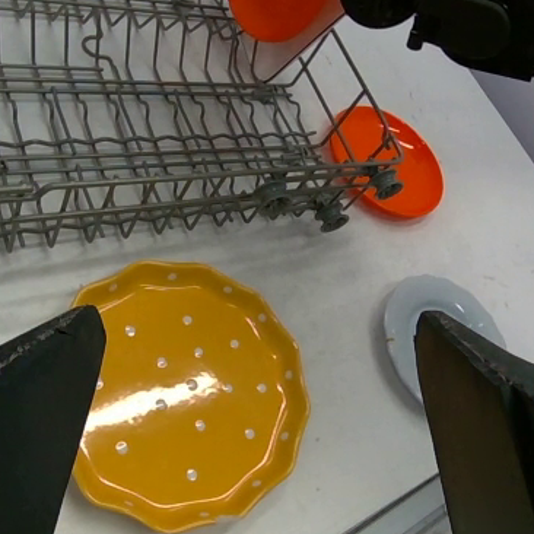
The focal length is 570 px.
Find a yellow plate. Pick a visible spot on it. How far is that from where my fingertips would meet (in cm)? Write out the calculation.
Where the fingertips would meet: at (255, 322), depth ≈ 14.9 cm
Yellow plate: at (202, 406), depth ≈ 41.8 cm
Forward = object depth - fingertip depth = 41.8 - 14.9 = 26.9 cm
Right of the fingertips ≈ -4.9 cm
Down from the fingertips ≈ 9.2 cm
Distance = sqrt(forward^2 + right^2 + down^2) = sqrt(26.9^2 + (-4.9)^2 + 9.2^2) = 28.8 cm
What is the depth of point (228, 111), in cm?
58.4
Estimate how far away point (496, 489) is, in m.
0.094
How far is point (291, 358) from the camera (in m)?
0.457
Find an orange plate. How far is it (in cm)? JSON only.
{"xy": [273, 0], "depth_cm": 54.7}
